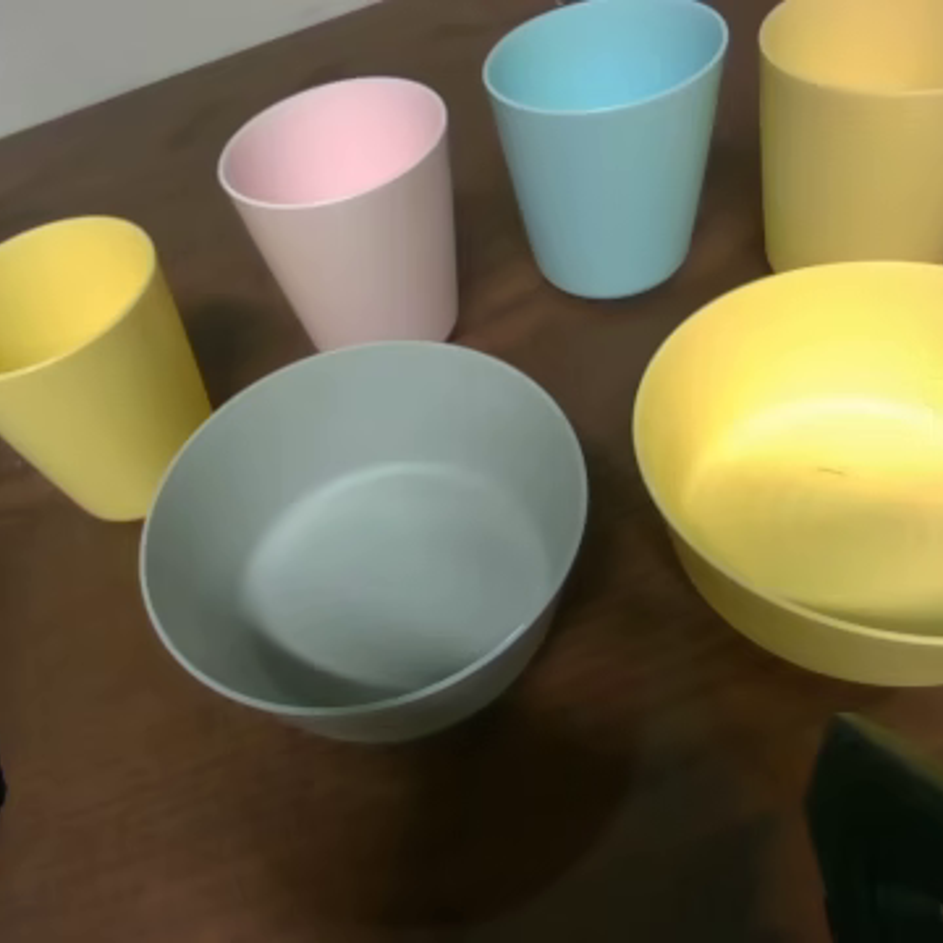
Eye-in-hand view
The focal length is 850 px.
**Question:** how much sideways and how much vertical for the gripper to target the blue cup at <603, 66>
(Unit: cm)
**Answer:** 7.4 right, then 7.6 up

